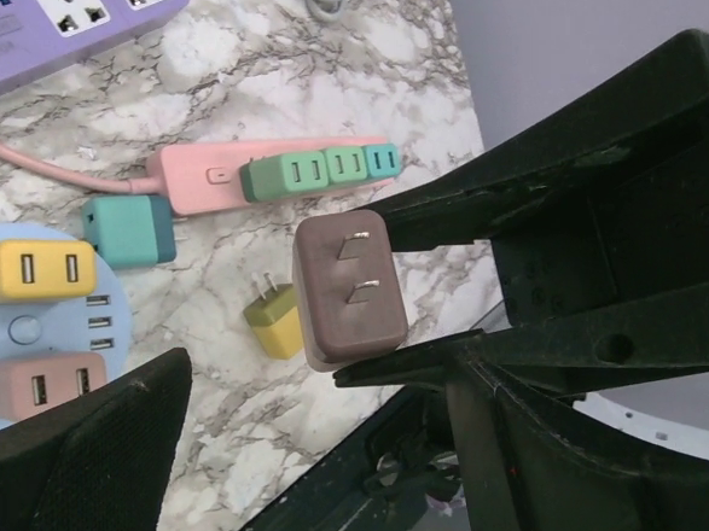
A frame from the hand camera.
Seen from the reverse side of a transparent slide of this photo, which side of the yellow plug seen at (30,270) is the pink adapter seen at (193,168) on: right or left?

left

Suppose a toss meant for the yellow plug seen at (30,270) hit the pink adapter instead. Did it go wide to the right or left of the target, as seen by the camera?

right

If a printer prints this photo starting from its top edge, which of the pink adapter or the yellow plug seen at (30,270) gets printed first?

the pink adapter

